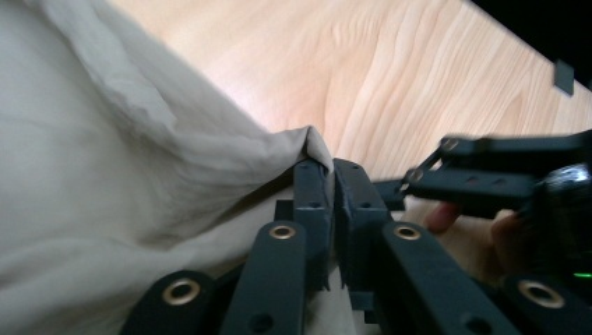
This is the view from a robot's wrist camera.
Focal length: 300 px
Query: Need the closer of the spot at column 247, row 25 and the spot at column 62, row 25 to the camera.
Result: spot at column 62, row 25
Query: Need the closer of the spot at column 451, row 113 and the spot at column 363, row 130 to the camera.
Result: spot at column 363, row 130
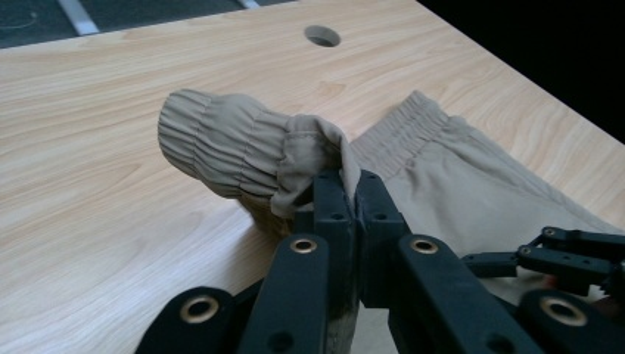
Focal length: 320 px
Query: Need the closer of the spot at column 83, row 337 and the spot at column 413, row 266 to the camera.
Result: spot at column 413, row 266
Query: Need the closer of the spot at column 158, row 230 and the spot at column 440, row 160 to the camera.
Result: spot at column 158, row 230
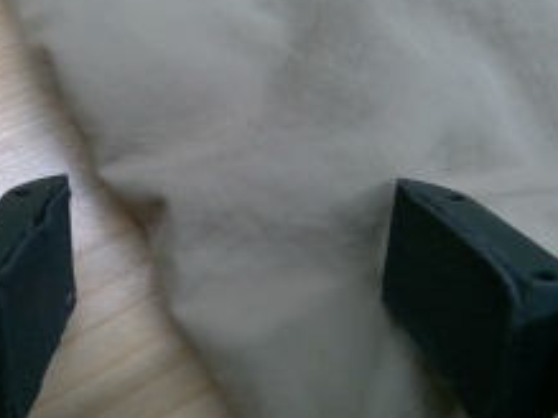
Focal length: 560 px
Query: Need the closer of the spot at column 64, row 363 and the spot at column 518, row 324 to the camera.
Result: spot at column 518, row 324
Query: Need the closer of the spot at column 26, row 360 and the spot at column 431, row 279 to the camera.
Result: spot at column 26, row 360
